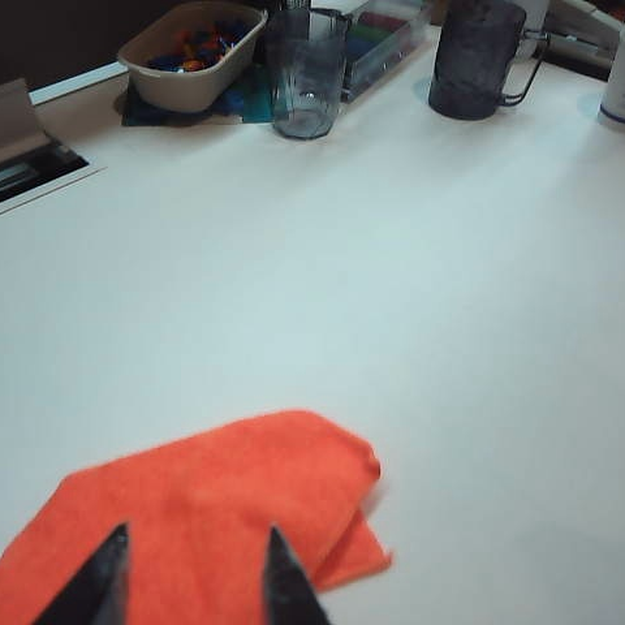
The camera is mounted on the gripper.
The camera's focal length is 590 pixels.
How far is it, along the gripper's heading, from the fingertips to the orange cloth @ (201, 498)?
A) 18.1 in B) 10.7 in C) 6.3 in
-> C)
